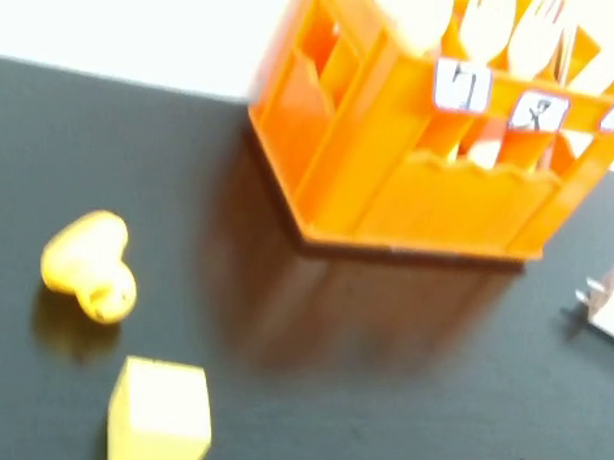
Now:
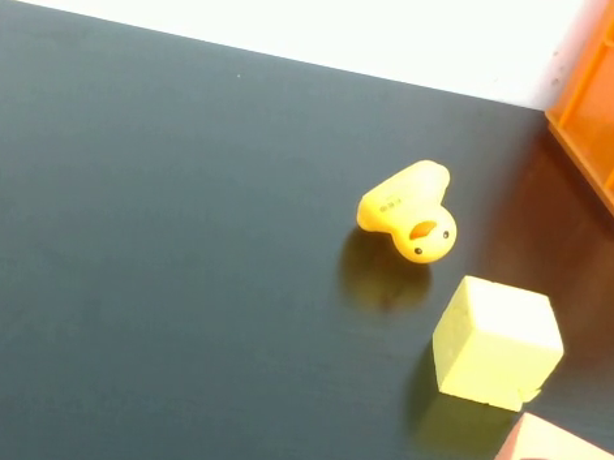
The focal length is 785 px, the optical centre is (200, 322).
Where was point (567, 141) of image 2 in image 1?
[265, 145]
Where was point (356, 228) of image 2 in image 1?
[42, 283]
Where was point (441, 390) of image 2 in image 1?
out of view
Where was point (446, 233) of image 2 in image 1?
[123, 296]
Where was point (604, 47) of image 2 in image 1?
[293, 55]
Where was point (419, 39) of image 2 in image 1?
[121, 36]
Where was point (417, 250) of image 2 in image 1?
[98, 313]
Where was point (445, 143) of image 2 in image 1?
[146, 157]
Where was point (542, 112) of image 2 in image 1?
[247, 109]
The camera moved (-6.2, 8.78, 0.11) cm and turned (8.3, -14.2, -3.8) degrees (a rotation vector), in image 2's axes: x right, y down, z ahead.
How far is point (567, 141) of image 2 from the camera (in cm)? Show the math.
Same point in image 1: (265, 145)
Lens distortion: small
Corrected for the turn = (265, 145) rotated by (-8.3, 14.2, 3.8) degrees = (474, 267)
Parallax in y = 267 - 141 = 126 px
Pixels from centre = 267 - 322 = -55 px
Depth = (focal length * move down - pixels from centre * move ahead) / parallax = (785 * 8.78 - (-55) * 0.11) / 126 = (6892.3 - (-6.05)) / 126 = 6898.35 / 126 = 54.7 cm
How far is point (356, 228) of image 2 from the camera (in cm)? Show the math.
Same point in image 1: (42, 283)
Lens distortion: small
Corrected for the turn = (42, 283) rotated by (-8.3, 14.2, 3.8) degrees = (238, 393)
Parallax in y = 393 - 228 = 165 px
Pixels from centre = 393 - 322 = 71 px
Depth = (focal length * move down - pixels from centre * move ahead) / parallax = (785 * 8.78 - 71 * 0.11) / 165 = (6892.3 - 7.81) / 165 = 6884.49 / 165 = 41.7 cm
